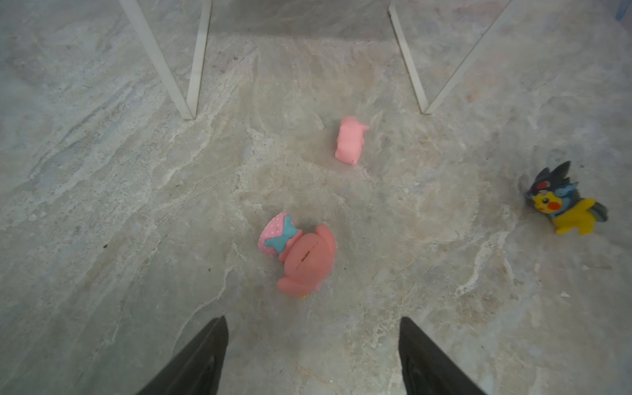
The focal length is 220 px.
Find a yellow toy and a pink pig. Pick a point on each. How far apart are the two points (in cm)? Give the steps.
Yellow toy: at (554, 198), depth ≈ 21.7 cm
Pink pig: at (352, 129), depth ≈ 22.3 cm
Gap in the image plane ≈ 20.8 cm
Depth gap = 22.3 - 21.7 = 0.6 cm
Straight-line distance = sqrt(gap in the image plane^2 + depth gap^2) = sqrt(20.8^2 + 0.6^2) = 20.8 cm
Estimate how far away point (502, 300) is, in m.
0.20
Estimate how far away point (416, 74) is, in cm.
30.3
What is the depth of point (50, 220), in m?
0.19
